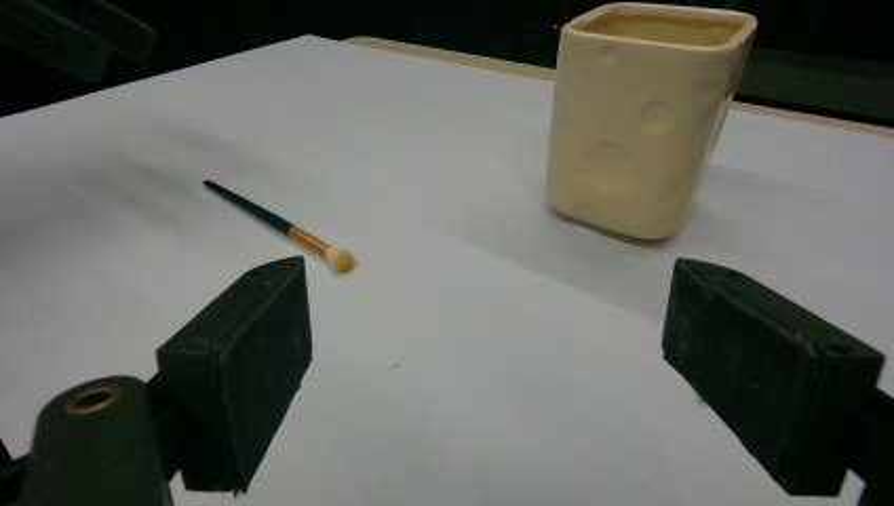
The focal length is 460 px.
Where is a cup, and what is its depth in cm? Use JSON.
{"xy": [650, 66], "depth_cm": 20.5}
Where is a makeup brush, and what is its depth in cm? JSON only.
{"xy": [336, 256], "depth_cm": 25.3}
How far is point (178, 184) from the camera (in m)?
0.34
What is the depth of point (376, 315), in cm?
22.9
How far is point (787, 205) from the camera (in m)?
0.29
